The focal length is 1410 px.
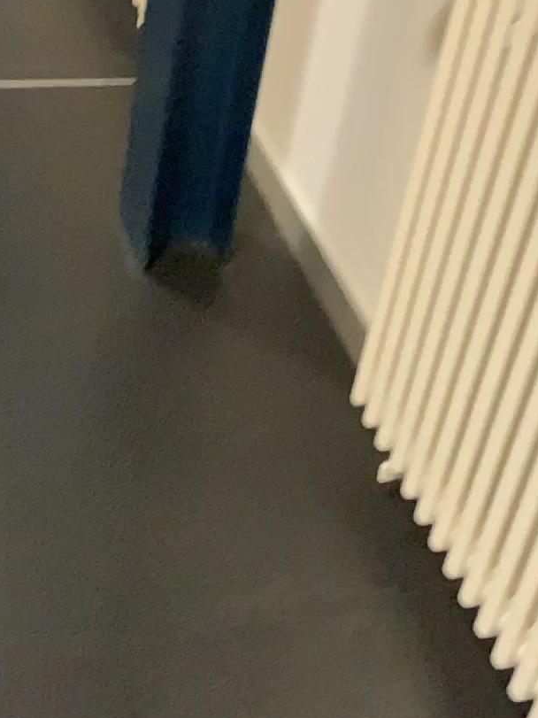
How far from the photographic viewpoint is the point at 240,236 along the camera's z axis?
2.46 metres

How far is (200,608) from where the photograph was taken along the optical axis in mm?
1810

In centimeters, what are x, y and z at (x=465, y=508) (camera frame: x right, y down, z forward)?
(25, 19, 179)

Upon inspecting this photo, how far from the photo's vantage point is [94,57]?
9.17 ft

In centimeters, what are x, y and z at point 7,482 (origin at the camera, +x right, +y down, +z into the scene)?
(-35, 17, 192)

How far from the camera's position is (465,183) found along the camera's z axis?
5.52 ft

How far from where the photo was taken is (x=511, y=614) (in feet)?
5.59

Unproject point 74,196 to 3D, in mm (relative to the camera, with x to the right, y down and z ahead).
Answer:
(-339, -282, 2445)

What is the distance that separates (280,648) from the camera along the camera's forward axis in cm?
179

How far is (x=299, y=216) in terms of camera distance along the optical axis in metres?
2.44

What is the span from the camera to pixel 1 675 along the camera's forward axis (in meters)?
1.69

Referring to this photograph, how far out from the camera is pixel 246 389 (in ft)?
7.04
